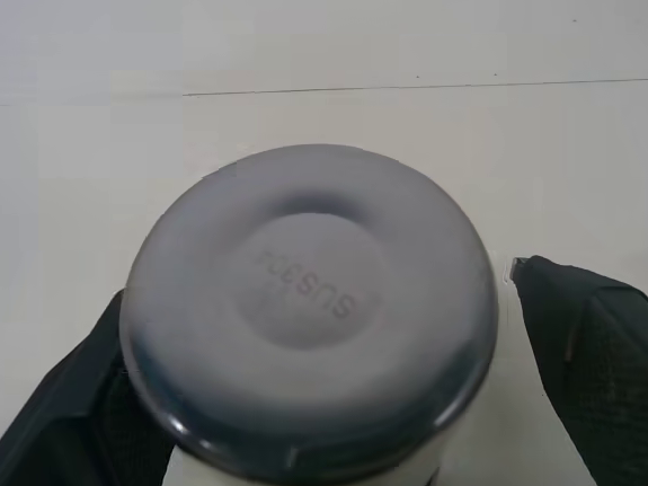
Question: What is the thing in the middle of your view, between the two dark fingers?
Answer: a round metal base, likely of a cup or bottle

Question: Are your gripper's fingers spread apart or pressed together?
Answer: They are spread apart.

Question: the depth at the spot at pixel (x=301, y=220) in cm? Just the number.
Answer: 6.5

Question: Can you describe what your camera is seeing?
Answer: A round, shiny grey metal object stamped with faint lettering sits between two dark gripper fingers, in front of a pale surface with a thin dark line across it.

